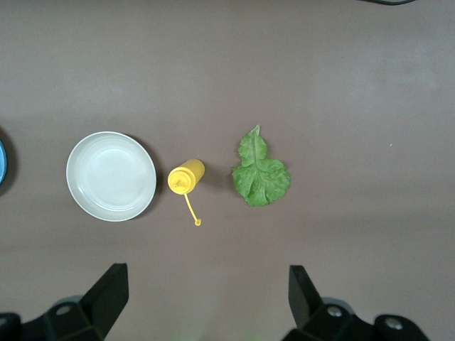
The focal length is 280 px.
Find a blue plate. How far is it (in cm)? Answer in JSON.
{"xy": [2, 149], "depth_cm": 60.0}
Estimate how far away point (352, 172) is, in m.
0.59
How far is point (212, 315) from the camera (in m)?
0.66
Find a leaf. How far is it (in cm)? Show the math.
Location: (261, 179)
Edges: (240, 146), (275, 200)
Apparent size = √((275 - 240)² + (200 - 146)²) = 64 px
True size ≈ 13.8 cm
Depth = focal length · true size / apparent size = 280 · 13.8 / 64 = 60.4 cm
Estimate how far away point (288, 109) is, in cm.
57.2
